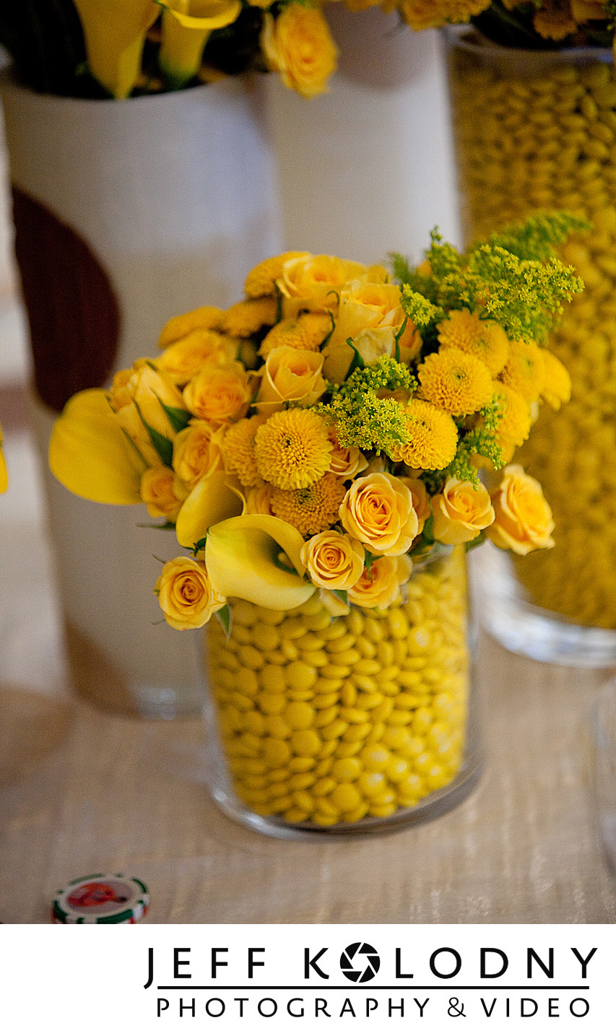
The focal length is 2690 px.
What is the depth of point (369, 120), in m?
1.294
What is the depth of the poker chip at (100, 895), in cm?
108.8
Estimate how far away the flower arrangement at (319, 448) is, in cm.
106.8
